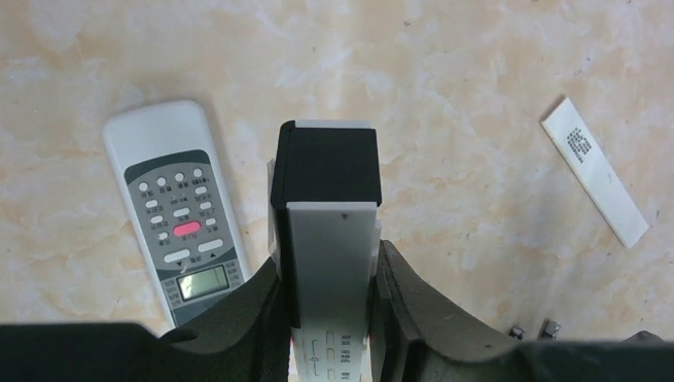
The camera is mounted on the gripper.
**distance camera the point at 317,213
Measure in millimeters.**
The point at 317,213 sits about 92 millimeters away.

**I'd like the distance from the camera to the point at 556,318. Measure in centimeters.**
About 37.2 centimeters from the camera.

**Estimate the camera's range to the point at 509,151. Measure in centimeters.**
The depth is 32.6 centimeters.

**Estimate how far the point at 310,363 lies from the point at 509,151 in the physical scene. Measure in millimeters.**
That's roughly 243 millimeters.

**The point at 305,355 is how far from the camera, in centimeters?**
13.9 centimeters, roughly.

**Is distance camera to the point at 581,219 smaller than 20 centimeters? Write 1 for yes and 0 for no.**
0

